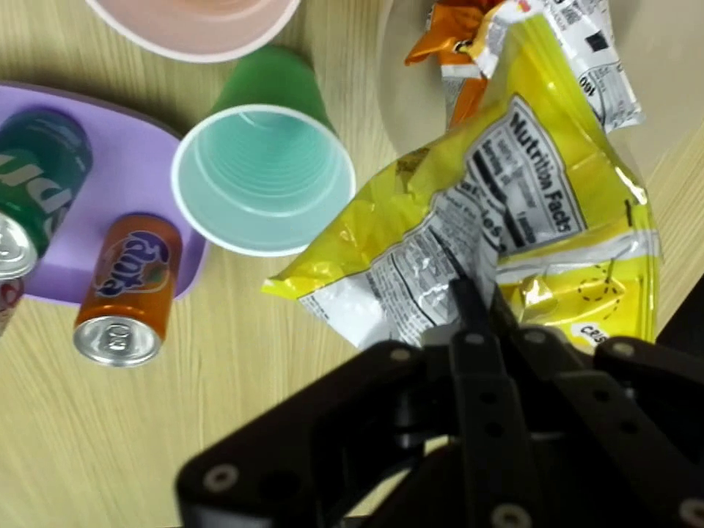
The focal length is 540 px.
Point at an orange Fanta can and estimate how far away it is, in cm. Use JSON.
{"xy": [135, 270], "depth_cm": 37.3}
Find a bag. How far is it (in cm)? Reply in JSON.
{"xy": [540, 176], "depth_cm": 14.9}
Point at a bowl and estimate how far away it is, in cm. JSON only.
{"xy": [695, 95], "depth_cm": 33.3}
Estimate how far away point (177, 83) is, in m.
0.357
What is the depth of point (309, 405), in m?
0.104
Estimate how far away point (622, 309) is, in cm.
15.9
